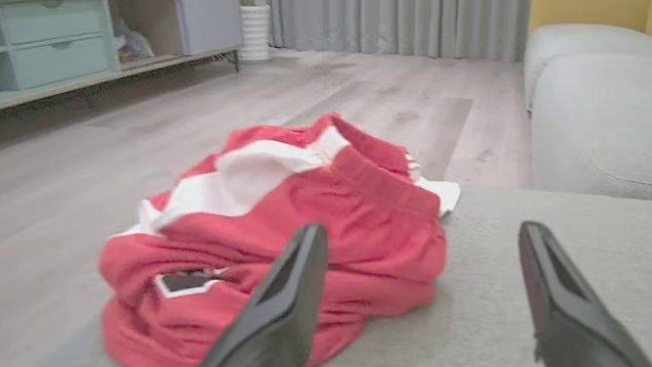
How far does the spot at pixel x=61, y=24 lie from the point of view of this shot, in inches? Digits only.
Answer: 79.1
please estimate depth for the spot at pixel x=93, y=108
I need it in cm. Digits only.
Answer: 239.2
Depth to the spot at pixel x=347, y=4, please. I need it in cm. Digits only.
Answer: 379.4
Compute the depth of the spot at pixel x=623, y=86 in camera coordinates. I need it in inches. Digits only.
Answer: 36.5
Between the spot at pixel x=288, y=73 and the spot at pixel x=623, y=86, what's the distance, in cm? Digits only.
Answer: 234.7
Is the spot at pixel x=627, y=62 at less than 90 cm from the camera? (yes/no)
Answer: No
